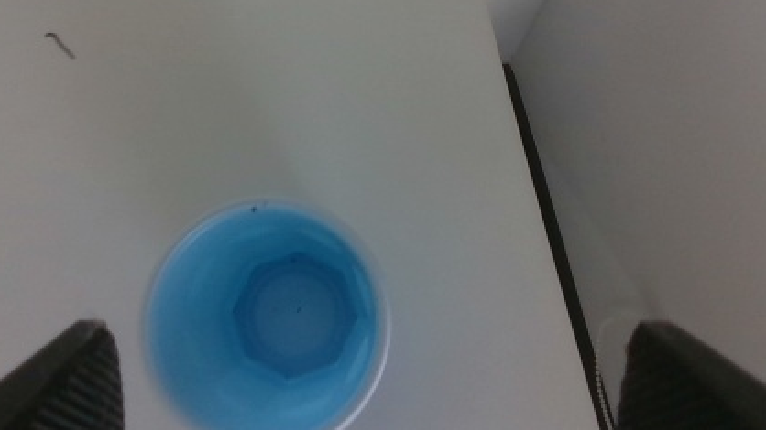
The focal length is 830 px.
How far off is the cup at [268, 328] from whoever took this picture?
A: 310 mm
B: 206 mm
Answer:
A
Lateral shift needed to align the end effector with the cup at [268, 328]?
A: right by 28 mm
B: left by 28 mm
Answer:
B
